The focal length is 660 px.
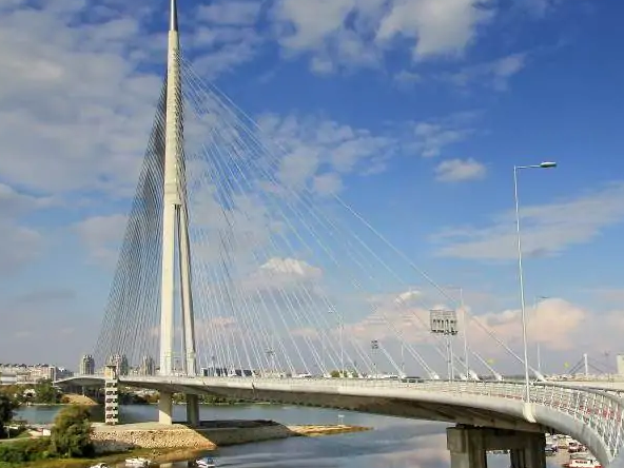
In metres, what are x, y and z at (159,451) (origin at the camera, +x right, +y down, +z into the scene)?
(-14.11, 20.46, 62.76)

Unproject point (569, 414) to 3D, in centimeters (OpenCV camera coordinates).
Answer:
(623, 439, 1524)

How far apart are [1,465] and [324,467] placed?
2530cm

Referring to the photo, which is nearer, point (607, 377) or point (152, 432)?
point (607, 377)

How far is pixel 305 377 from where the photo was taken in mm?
41270

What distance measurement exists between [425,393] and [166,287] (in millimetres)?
36381

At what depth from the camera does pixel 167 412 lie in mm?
72709

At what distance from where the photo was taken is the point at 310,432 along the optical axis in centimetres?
7667

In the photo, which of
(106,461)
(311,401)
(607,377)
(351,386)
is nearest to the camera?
(351,386)

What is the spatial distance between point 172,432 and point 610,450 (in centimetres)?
6249

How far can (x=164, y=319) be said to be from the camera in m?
58.0

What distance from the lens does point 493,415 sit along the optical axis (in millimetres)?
24406

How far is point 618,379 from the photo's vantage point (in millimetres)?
41342

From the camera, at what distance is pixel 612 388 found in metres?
28.8

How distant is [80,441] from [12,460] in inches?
219

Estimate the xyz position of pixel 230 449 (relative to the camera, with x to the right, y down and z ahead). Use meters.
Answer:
(-8.03, 21.58, 66.16)

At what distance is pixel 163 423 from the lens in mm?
70608

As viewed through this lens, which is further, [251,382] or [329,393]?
[251,382]

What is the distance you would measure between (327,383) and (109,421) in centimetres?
4769

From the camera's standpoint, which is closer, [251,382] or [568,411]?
[568,411]

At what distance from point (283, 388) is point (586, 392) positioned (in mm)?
23028

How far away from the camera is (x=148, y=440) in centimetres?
6488

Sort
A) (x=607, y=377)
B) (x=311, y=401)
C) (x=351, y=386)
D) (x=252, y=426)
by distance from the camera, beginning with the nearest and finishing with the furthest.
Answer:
(x=351, y=386) → (x=311, y=401) → (x=607, y=377) → (x=252, y=426)
